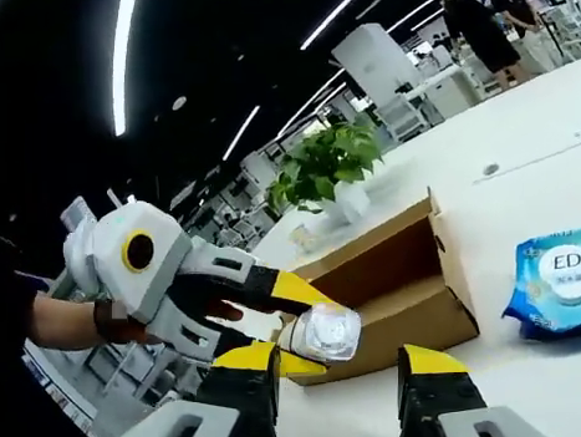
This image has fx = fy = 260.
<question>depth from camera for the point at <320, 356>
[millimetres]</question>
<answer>114mm</answer>
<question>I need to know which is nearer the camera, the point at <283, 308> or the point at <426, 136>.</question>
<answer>the point at <283, 308></answer>
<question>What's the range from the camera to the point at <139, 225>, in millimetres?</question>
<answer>151mm</answer>
